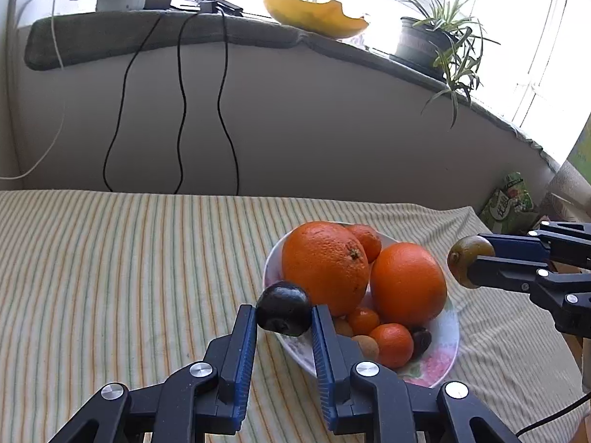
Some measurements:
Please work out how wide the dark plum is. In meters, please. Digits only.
0.022

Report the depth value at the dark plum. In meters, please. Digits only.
0.113

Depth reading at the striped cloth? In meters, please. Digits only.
0.192

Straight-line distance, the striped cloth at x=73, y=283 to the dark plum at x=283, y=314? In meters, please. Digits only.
0.187

